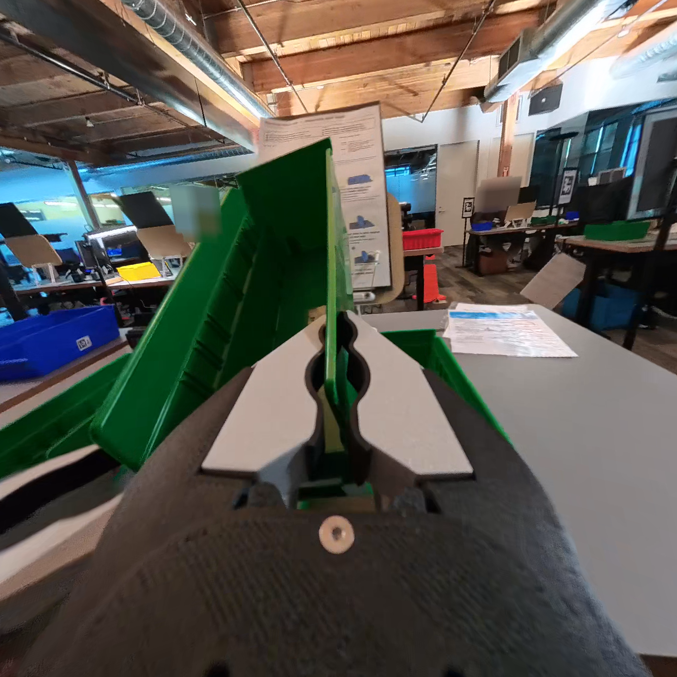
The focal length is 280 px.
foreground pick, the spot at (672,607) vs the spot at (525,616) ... the spot at (525,616)
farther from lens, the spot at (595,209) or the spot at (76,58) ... the spot at (76,58)
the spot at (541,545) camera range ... 5.2 cm
